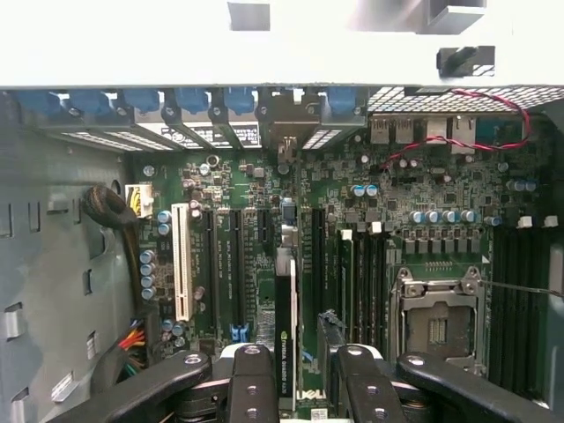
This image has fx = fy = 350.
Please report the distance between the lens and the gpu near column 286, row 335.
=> Roughly 19.2 cm.
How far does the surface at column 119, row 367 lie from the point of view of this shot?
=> The depth is 21.2 cm.
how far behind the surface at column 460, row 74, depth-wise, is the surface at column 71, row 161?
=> 7.4 cm farther.
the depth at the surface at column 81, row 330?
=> Approximately 19.6 cm.
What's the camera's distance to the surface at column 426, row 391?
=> Somewhere near 9.2 cm.
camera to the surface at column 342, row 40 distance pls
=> Estimated at 10.9 cm.
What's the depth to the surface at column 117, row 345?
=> Maybe 21.9 cm.
